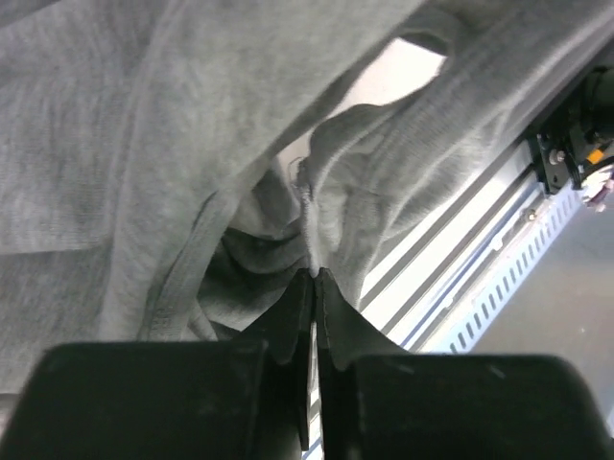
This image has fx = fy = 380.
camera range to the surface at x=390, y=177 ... 0.109 meters
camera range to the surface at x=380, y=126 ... 0.099 meters
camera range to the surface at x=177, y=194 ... 0.105 meters
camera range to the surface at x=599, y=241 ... 0.416 meters
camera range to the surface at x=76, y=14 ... 0.098 meters
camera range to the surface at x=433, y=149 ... 0.092 meters
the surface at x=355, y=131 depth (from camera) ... 0.101 meters
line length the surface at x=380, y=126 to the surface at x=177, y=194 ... 0.059 meters
